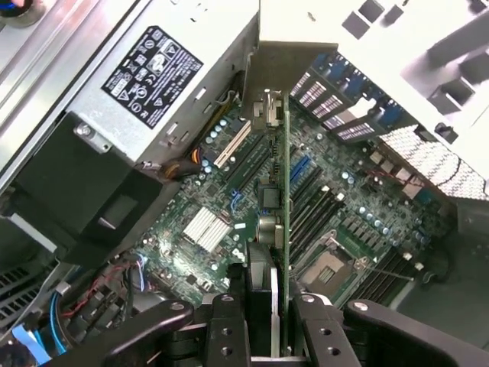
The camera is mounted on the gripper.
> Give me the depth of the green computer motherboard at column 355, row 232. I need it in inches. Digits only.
14.9
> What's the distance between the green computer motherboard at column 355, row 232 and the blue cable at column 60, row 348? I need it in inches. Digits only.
13.4
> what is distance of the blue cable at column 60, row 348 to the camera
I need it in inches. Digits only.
10.9
